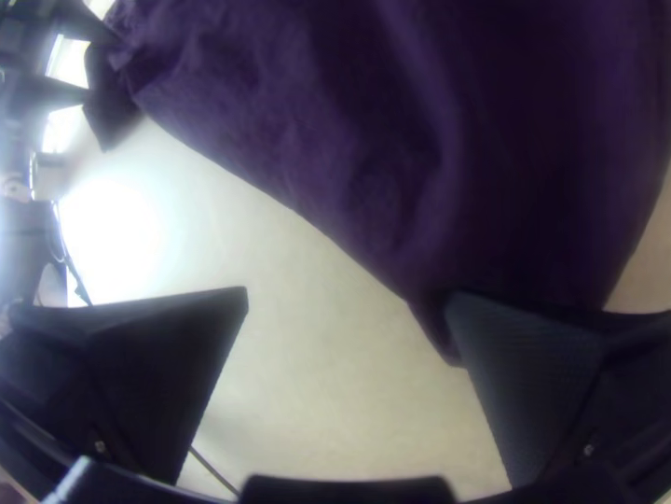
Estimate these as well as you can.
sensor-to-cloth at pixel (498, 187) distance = 0.102 m
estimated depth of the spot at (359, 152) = 0.118 m
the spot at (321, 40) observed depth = 0.118 m
